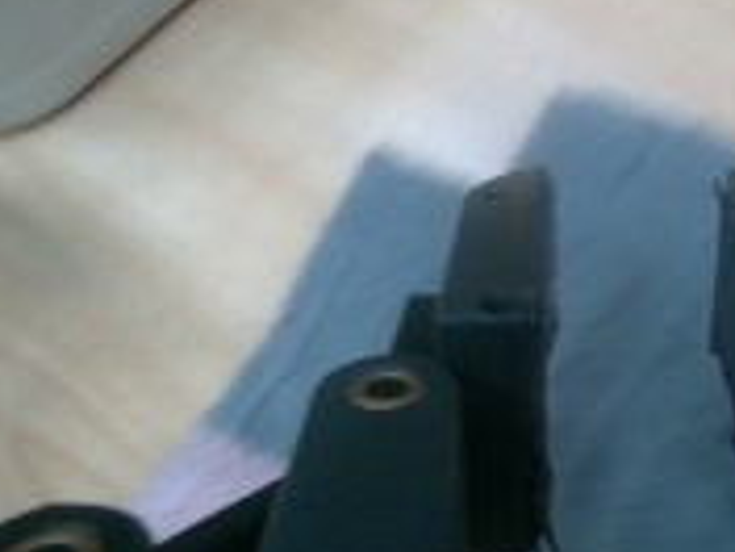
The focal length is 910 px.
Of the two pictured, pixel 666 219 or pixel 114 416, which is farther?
pixel 114 416

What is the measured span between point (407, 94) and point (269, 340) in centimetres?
6.9

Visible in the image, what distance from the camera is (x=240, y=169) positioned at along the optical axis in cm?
22.6

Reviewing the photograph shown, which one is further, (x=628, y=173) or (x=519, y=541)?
(x=628, y=173)

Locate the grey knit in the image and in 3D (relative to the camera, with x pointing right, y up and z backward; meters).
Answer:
(645,399), at (0.051, -0.023, -0.162)

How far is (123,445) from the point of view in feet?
0.66

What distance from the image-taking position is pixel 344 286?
20.0 centimetres

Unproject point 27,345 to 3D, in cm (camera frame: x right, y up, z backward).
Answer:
(-7.3, -1.4, -21.9)

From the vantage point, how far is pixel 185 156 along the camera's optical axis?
9.15 inches

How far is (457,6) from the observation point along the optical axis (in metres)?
0.23

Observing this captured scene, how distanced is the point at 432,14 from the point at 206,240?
8.0 centimetres

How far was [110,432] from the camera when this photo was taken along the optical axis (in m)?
0.20

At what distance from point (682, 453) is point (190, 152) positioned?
13.9cm

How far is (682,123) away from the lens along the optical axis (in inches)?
7.74

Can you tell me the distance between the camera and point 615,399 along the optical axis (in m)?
0.16

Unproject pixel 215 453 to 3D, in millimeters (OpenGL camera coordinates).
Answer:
(-29, -35, -194)

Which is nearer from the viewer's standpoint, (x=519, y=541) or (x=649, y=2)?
(x=519, y=541)

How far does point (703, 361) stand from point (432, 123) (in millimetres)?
89
